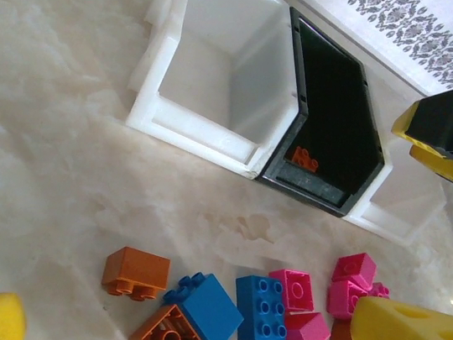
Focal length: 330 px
A vertical line starts at the photo's centre and slides sideways. To cross the orange brick seen at (136, 273) before reaching a side edge, which way should it slide, left or right?
left
If the orange brick seen at (136, 273) started tipping sideways toward the blue lego seen at (209, 308), which side of the orange brick seen at (136, 273), left or right as the camera sees it, would need a brace?
right
